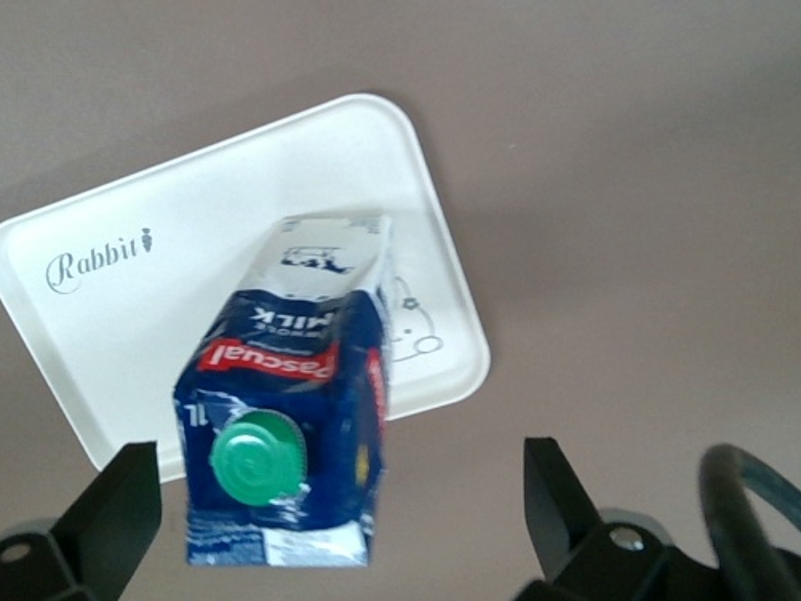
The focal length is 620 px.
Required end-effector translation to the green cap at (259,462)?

Left 3.1 centimetres, down 2.8 centimetres, forward 4.7 centimetres.

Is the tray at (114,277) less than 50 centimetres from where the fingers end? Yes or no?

Yes.

